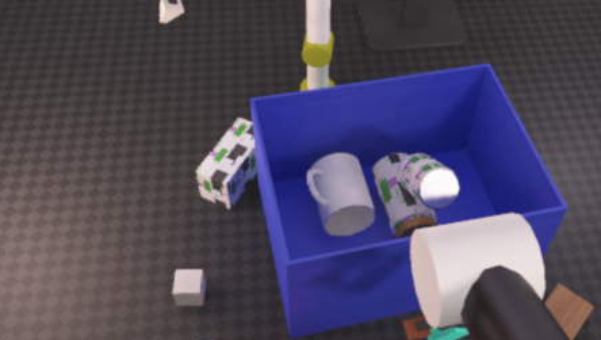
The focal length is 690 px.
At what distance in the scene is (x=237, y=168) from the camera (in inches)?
46.29

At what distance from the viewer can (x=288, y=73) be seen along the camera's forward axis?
4.654 feet

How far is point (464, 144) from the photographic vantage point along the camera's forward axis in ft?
4.18

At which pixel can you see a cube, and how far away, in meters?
(188, 287), 1.078 meters

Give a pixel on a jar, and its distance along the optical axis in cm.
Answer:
[399,199], 112.8 cm

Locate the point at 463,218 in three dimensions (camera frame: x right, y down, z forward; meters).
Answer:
(0.286, 0.086, 1.189)

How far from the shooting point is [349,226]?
1180 mm

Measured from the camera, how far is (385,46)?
4.766 ft

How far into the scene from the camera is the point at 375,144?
47.97 inches

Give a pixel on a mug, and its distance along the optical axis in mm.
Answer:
(340,193), 1119 mm

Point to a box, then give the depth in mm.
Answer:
[229, 165], 1179 mm

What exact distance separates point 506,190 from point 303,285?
0.40 m

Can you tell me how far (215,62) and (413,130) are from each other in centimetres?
46.5

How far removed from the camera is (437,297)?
0.60 m

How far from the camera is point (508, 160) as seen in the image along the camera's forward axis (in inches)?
43.27

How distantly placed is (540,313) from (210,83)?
3.193 ft

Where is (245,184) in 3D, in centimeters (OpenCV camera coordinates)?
(-9.5, 2.6, 123.5)
